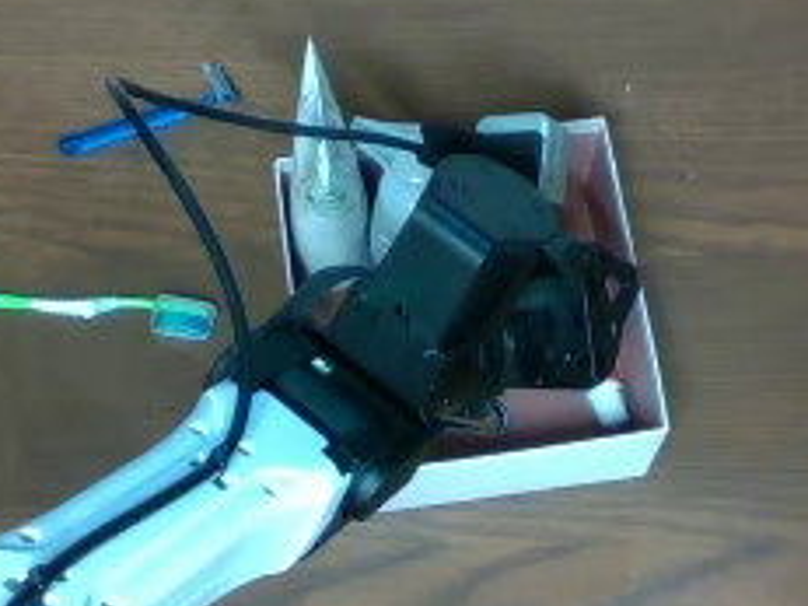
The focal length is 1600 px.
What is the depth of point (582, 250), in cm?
75.9
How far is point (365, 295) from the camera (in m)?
0.648
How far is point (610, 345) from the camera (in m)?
0.765
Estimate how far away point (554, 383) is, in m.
0.756
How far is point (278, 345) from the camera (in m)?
0.636
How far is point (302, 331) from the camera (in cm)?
66.9
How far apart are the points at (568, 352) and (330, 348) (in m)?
0.135
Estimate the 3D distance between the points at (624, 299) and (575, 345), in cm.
7.8
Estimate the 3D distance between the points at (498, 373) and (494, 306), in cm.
7.1
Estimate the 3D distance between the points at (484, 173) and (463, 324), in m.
0.063
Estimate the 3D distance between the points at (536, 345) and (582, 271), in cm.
4.0
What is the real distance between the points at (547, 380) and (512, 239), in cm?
14.4
